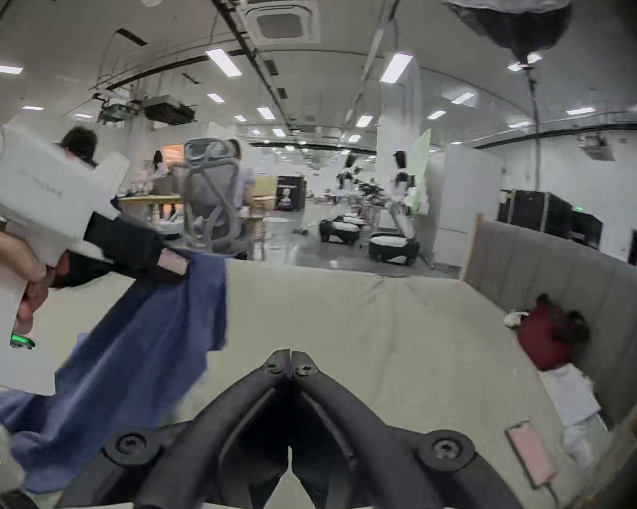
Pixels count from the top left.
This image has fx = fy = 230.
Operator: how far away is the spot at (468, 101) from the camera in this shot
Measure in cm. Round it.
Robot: 441 cm
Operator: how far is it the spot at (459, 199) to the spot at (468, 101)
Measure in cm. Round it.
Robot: 452 cm
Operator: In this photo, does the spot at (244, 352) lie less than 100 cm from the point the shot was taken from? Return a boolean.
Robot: True
